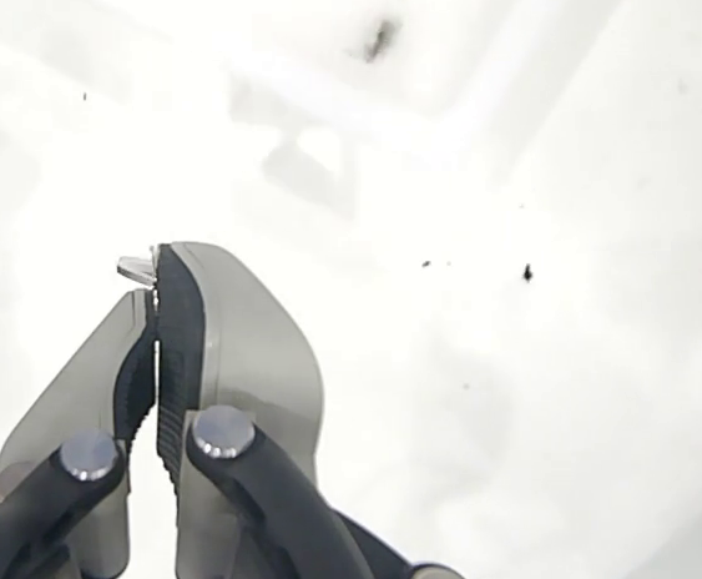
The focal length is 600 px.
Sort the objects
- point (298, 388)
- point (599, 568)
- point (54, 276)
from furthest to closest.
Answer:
point (599, 568) → point (54, 276) → point (298, 388)

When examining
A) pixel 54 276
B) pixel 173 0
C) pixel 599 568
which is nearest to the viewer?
pixel 173 0

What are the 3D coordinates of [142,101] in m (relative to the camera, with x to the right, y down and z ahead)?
(-0.094, -0.085, 0.256)

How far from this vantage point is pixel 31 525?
67 mm

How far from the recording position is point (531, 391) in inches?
11.94

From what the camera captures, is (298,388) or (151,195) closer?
(298,388)

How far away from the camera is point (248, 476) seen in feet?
0.267

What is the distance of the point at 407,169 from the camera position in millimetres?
273

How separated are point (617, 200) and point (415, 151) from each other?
0.096 meters

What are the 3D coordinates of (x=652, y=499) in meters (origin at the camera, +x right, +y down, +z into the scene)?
(0.138, 0.099, 0.321)

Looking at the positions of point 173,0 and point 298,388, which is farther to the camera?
point 173,0

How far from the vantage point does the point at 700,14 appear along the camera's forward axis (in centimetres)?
26.4

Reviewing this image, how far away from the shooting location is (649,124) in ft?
0.901

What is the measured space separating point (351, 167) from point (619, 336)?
5.51 inches

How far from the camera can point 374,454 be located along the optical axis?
1.009 ft

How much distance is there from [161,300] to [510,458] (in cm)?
24.1

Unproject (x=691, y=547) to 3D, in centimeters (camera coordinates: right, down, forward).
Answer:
(16.0, 12.4, 32.9)

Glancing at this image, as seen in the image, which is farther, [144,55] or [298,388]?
[144,55]

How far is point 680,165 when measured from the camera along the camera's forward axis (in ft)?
0.919

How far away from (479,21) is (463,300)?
117mm

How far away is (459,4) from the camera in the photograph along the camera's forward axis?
227mm

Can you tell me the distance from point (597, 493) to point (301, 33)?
252 mm

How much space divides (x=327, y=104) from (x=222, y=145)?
5.7cm
